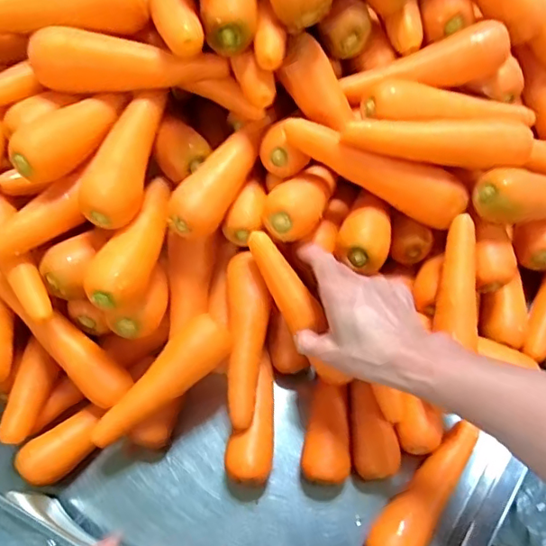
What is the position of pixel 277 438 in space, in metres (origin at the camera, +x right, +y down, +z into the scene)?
(0.004, 0.177, 0.516)

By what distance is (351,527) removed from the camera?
0.475 m

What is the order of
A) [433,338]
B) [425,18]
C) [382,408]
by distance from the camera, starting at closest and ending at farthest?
[433,338]
[382,408]
[425,18]

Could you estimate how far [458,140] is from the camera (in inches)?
18.82

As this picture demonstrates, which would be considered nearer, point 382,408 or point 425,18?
point 382,408

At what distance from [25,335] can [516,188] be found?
481 millimetres

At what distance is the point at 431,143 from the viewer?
1.572 ft

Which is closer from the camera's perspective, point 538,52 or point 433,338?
point 433,338

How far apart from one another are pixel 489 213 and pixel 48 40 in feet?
1.364

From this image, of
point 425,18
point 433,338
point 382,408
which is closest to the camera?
point 433,338

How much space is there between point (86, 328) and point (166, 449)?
5.79 inches

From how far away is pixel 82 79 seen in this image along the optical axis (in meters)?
0.509

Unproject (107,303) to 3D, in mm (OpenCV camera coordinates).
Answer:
(-137, 31, 432)

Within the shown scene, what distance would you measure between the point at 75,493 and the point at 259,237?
12.74 inches

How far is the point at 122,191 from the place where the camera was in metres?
0.465

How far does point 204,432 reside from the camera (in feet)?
1.731

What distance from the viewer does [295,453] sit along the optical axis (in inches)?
20.08

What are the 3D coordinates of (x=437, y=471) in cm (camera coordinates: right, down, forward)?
(15.8, 19.4, 46.7)

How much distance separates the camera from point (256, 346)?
19.28 inches

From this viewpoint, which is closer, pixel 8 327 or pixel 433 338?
pixel 433 338

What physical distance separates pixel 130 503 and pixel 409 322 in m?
0.332

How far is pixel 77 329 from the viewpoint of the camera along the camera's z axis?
0.501 metres

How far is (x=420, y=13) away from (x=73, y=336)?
45.5 cm
